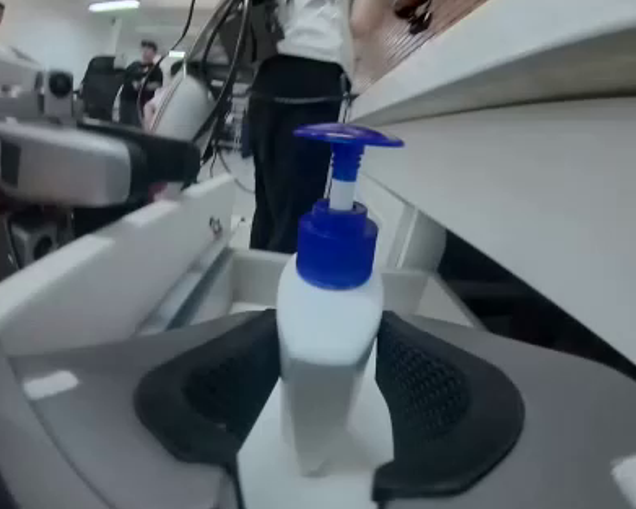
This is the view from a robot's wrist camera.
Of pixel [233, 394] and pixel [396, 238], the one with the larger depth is pixel [396, 238].
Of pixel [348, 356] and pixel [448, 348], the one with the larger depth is pixel [348, 356].
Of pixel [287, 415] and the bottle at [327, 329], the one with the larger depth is pixel [287, 415].
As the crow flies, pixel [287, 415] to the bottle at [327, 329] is six centimetres.
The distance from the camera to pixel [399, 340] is nine centimetres.
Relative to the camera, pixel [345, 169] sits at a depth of seven centimetres.
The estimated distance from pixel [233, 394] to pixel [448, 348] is seven centimetres.
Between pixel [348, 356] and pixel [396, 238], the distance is twenty centimetres.
